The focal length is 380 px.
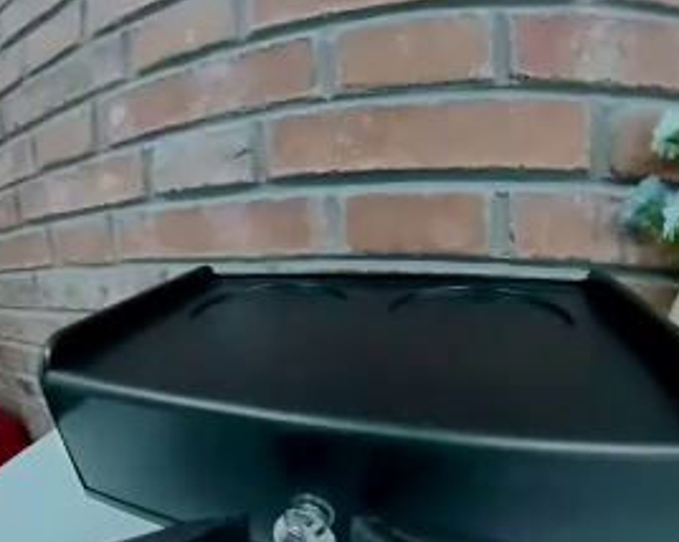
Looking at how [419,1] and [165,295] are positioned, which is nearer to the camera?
[165,295]

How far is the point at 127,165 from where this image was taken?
352mm

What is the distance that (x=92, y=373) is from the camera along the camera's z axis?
13.1 centimetres

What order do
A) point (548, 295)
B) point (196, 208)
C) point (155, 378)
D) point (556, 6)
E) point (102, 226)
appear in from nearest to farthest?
point (155, 378), point (548, 295), point (556, 6), point (196, 208), point (102, 226)

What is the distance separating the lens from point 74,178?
1.240ft

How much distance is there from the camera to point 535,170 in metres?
0.258

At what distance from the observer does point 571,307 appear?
169 millimetres

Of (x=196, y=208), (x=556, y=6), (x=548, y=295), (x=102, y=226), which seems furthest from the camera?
(x=102, y=226)

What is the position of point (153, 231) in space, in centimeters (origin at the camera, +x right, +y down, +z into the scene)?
(-18.8, -4.4, 36.2)

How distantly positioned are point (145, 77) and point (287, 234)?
0.685ft

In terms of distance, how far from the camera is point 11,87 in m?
0.379

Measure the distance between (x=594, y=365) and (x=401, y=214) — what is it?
0.605 ft

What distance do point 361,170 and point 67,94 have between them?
13.69 inches

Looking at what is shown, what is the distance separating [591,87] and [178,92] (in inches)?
12.87

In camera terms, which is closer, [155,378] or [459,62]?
[155,378]

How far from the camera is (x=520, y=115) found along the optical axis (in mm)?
253

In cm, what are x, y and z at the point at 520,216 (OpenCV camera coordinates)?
(13.0, -4.1, 26.9)

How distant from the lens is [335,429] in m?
0.111

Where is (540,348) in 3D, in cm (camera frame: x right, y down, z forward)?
(7.9, 2.8, 14.1)

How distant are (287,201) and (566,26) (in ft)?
0.798

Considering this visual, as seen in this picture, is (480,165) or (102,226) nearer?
(480,165)

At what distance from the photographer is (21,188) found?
41.3 cm

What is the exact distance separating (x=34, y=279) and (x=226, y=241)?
1.157ft
